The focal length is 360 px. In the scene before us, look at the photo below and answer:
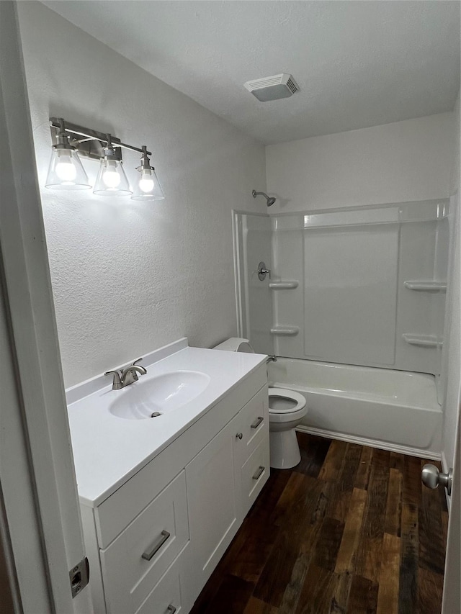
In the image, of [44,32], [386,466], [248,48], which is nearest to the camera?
[44,32]

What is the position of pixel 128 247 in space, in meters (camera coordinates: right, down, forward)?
(-0.49, -0.28, 1.75)

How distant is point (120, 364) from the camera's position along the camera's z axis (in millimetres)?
1734

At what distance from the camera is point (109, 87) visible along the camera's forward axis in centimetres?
162

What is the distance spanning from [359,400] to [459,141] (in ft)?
5.64

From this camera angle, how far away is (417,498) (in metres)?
2.02

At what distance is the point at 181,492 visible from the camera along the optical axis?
128 centimetres

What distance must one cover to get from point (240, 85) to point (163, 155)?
0.58m

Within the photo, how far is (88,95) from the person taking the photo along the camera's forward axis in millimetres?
1517

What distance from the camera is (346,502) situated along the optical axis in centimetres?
200

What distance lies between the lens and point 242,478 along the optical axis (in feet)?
5.90

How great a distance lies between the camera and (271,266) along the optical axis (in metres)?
3.42

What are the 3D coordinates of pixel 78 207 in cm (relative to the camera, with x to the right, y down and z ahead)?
(-62, -40, 148)

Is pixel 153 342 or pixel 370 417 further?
pixel 370 417

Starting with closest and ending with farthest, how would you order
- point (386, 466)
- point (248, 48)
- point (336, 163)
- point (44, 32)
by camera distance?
point (44, 32) → point (248, 48) → point (386, 466) → point (336, 163)

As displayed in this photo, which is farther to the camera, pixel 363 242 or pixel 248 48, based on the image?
pixel 363 242

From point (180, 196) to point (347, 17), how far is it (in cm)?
113

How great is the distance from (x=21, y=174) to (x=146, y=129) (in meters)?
1.57

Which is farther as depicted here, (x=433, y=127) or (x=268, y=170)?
(x=268, y=170)

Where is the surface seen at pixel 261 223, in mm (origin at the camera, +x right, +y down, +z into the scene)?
(264, -721, 3139)

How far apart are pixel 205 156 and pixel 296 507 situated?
2155mm

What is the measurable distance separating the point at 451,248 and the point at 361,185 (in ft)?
3.04

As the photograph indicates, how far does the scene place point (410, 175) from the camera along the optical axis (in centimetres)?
275
